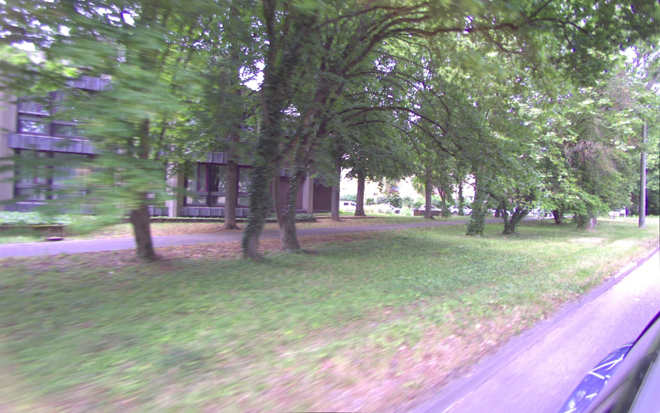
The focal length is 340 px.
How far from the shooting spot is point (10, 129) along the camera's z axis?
1612 cm

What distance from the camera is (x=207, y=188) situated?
1994 centimetres

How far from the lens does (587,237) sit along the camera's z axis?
13.8 meters

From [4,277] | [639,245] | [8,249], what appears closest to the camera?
[4,277]

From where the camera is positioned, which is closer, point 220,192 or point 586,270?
point 586,270

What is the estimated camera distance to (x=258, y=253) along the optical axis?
1000 centimetres

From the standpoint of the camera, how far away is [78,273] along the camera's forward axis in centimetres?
696

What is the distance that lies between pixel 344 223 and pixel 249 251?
12364 millimetres

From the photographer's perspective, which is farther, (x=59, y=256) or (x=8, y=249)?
(x=8, y=249)

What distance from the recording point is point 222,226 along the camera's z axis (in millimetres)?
15980

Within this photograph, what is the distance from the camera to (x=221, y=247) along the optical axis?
10.5 m

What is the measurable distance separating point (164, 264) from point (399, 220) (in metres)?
19.1

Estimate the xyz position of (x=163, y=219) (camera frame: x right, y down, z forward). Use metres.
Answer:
(-8.12, 0.82, 17.06)

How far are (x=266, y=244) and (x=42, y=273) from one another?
19.4ft

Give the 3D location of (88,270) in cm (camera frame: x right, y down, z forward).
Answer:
(-512, 141, 737)

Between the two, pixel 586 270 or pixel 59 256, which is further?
pixel 59 256

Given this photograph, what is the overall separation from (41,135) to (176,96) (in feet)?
61.5

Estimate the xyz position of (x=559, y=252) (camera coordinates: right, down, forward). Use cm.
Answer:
(682, 139, 993)

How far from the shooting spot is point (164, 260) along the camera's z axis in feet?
27.8

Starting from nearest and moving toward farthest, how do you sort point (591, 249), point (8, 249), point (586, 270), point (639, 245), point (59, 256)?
point (586, 270), point (59, 256), point (8, 249), point (591, 249), point (639, 245)

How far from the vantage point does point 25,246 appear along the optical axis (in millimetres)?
9293

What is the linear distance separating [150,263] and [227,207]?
7.97 metres

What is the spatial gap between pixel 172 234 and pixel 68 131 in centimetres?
958
